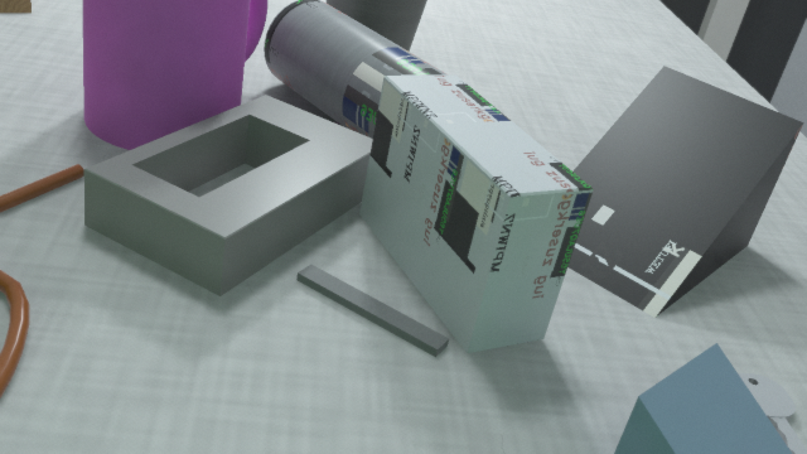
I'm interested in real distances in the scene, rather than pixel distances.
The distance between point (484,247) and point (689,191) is 14.4 centimetres.
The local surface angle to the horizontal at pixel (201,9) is 90°.
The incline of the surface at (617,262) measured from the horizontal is 34°.
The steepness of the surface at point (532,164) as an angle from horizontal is 0°.
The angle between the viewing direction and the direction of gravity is 60°.
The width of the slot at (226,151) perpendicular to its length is 3.6 centimetres.
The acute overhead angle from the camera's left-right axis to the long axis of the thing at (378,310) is 33°.
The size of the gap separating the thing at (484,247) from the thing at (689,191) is 3.3 centimetres.
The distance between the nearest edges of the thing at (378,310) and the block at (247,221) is 1.5 centimetres.
